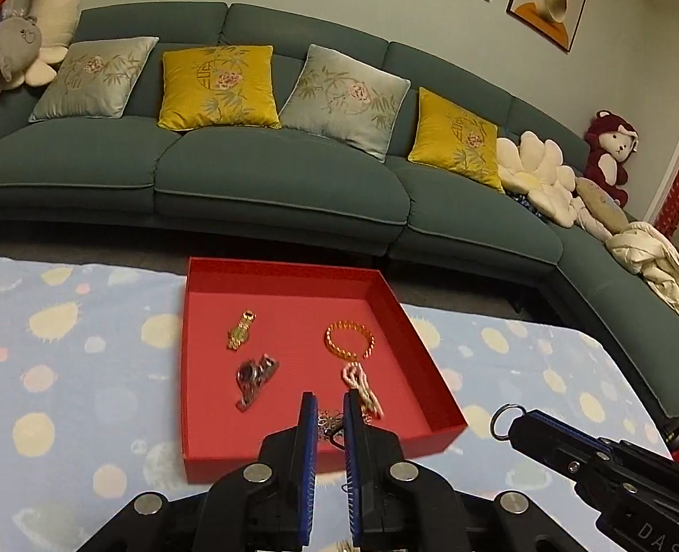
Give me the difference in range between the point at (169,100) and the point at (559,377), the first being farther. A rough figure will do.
21in
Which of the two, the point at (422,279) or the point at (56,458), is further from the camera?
the point at (422,279)
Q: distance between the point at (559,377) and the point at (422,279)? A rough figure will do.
36in
